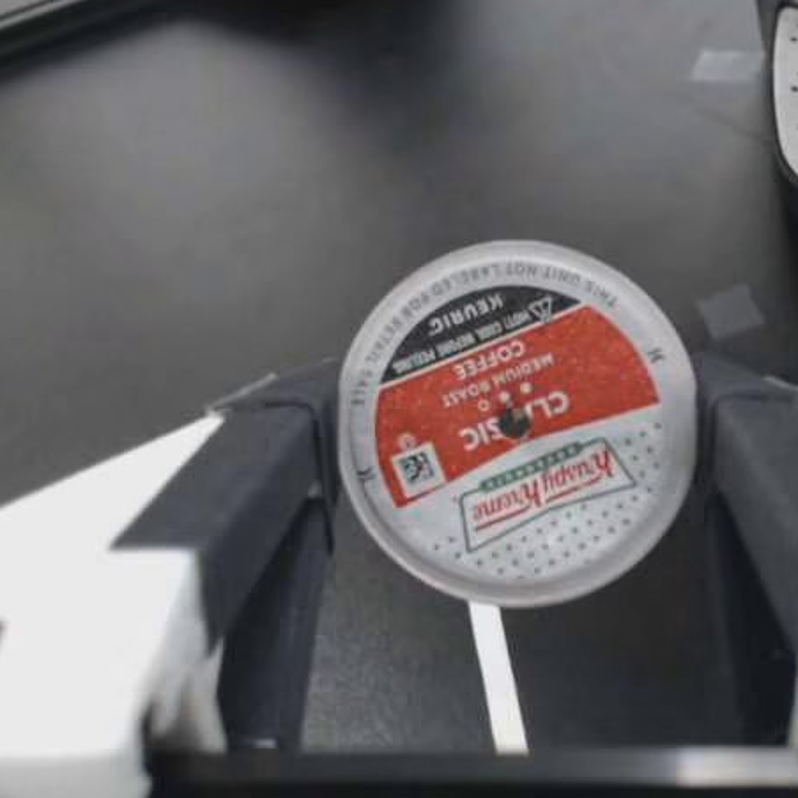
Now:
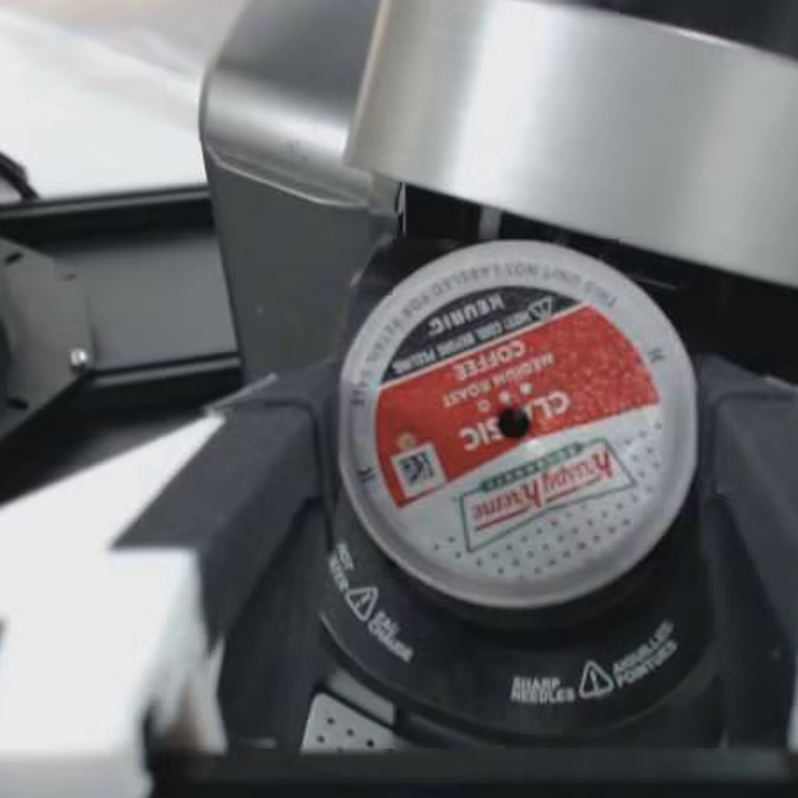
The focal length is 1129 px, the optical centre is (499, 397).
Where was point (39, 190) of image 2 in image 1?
out of view
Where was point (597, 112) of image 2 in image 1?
out of view
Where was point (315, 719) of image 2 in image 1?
[785, 25]
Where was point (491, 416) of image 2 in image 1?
moved
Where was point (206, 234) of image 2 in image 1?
out of view
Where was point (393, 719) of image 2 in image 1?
out of view
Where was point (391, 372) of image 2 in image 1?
moved
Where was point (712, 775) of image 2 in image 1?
on the gripper
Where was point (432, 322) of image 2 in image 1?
moved
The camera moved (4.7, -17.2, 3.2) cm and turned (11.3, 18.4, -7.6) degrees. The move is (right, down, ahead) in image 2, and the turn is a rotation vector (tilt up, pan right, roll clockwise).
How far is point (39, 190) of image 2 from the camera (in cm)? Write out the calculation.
In image 1: out of view, so can't triangulate
Estimated depth ≈ 73.2 cm
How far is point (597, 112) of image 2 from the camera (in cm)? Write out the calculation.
In image 1: out of view, so can't triangulate
Estimated depth ≈ 16.5 cm
